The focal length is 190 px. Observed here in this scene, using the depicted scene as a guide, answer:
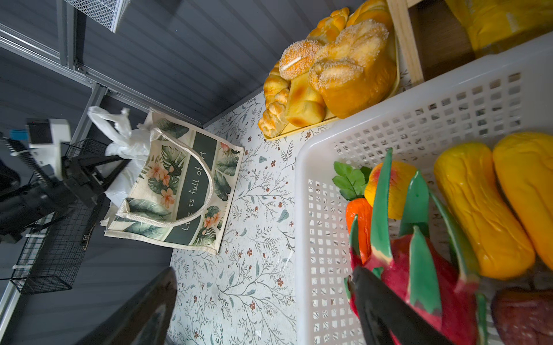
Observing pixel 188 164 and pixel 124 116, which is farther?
pixel 188 164

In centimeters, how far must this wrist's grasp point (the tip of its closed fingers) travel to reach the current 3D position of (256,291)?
35.8

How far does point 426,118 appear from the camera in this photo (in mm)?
199

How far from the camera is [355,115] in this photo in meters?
0.230

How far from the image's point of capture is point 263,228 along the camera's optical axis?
435 mm

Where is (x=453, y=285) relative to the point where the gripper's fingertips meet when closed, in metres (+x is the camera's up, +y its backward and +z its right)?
(-0.038, -0.061, 0.151)

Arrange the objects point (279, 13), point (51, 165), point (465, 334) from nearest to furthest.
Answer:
point (465, 334)
point (51, 165)
point (279, 13)

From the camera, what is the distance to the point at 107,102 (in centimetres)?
70.9

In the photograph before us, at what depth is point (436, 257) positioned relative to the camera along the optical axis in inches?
6.79

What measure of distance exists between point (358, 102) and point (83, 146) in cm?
81.5

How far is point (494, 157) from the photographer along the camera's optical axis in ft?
0.605

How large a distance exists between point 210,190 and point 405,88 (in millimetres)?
427

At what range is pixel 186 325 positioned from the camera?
0.541 meters

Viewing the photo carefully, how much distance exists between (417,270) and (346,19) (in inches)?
17.25

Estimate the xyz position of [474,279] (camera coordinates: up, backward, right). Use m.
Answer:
(-0.084, -0.156, 0.169)

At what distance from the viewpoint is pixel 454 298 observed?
0.150 meters

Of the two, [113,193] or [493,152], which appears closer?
[493,152]

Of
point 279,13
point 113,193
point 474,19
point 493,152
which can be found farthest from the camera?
point 279,13

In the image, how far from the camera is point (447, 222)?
175 mm

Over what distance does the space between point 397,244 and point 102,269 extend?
84.6 cm

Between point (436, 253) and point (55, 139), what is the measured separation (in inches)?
20.44

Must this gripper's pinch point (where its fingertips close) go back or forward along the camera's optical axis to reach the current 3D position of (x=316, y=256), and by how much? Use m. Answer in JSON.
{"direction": "forward", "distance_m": 0.143}

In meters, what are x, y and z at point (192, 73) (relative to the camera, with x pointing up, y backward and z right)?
(0.290, -0.630, -0.241)

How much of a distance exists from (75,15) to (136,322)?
0.707 metres

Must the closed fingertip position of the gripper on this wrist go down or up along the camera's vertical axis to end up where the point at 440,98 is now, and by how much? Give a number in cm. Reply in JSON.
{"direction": "up", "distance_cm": 11.2}

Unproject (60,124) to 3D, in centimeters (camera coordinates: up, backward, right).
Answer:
(6.5, -30.6, -32.7)

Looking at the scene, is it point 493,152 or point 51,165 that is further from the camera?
point 51,165
